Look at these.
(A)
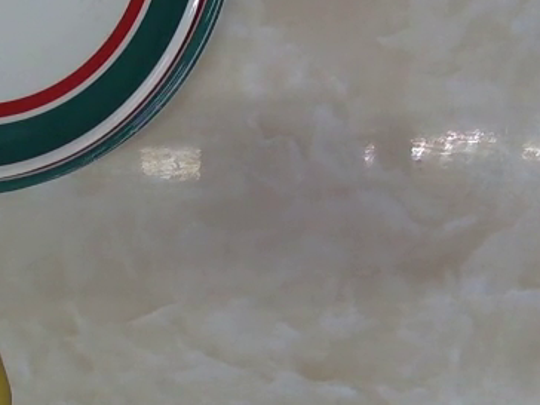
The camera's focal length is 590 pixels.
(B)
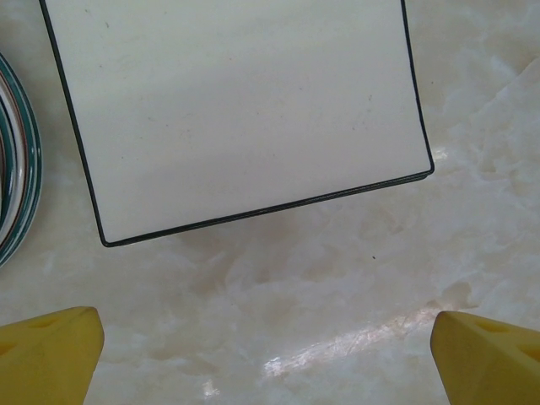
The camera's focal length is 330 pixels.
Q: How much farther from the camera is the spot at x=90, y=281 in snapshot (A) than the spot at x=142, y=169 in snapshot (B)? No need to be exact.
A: 5 centimetres
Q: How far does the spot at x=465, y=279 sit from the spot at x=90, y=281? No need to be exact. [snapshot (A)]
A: 15 centimetres
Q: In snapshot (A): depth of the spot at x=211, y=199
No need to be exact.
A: 24 centimetres
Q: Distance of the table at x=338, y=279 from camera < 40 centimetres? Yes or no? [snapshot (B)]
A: yes
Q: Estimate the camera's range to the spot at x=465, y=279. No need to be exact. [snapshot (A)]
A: 24 centimetres
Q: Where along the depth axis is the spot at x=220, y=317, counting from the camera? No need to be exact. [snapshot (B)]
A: 25 centimetres
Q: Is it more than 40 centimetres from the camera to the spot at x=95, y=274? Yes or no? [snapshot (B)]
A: no
